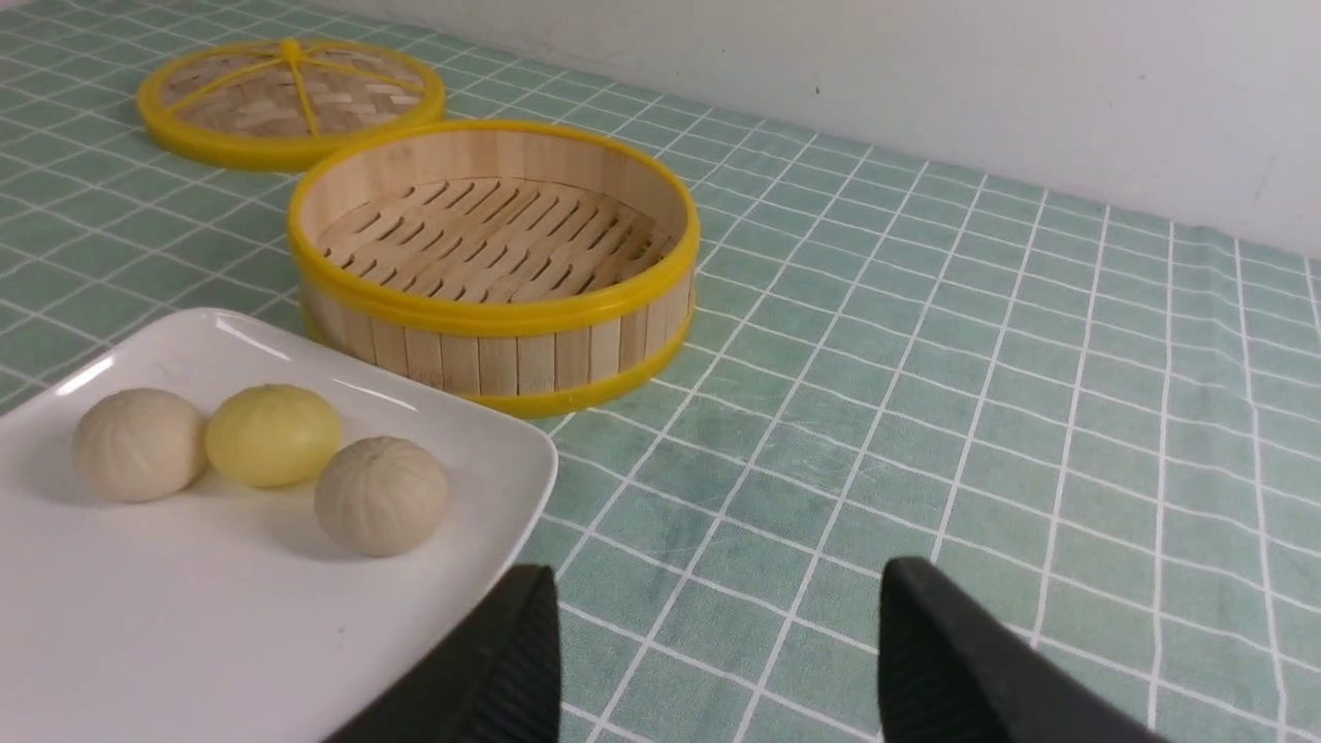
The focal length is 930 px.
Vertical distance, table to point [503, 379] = 0.025 metres
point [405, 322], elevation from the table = 0.054 metres
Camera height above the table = 0.312 metres
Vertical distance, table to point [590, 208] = 0.026 metres
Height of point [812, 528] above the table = 0.000 metres
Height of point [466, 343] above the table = 0.046 metres
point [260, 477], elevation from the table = 0.025 metres
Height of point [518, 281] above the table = 0.026 metres
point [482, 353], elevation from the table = 0.041 metres
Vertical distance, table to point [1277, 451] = 0.000 metres
